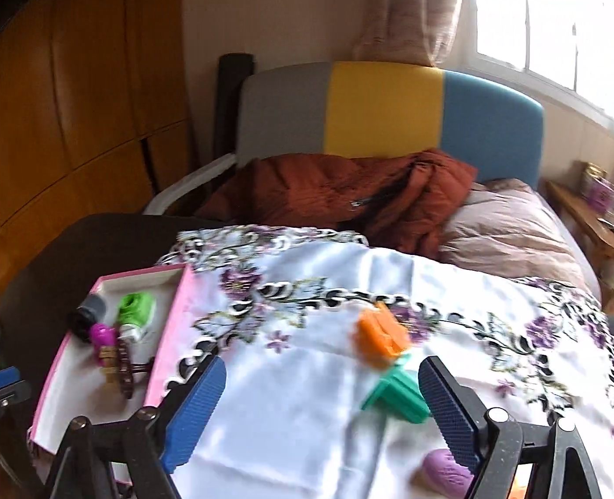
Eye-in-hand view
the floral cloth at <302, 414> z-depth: 214mm
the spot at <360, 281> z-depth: 359mm
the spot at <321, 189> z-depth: 691mm
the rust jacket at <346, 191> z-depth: 645mm
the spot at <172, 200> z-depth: 774mm
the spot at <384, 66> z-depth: 732mm
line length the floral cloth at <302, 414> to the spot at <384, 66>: 967mm
